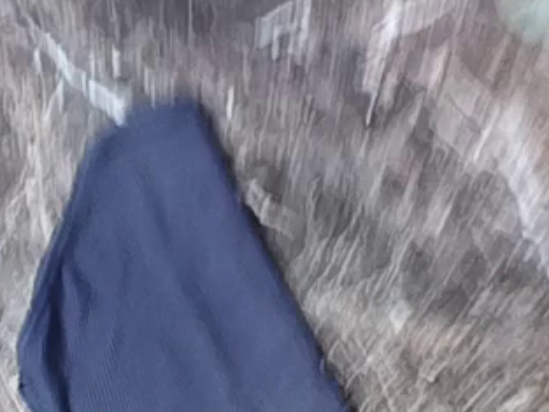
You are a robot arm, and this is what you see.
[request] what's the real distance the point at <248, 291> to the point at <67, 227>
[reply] around 11.6 cm
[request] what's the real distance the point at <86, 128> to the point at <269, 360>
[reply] around 19.0 cm
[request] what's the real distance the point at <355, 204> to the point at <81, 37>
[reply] around 23.1 cm
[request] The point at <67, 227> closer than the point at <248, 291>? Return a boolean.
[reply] false
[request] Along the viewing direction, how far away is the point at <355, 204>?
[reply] around 29.7 cm
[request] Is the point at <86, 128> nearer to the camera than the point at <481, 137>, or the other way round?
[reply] the point at <481, 137>
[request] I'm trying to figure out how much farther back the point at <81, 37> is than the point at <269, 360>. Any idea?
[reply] around 12.8 cm
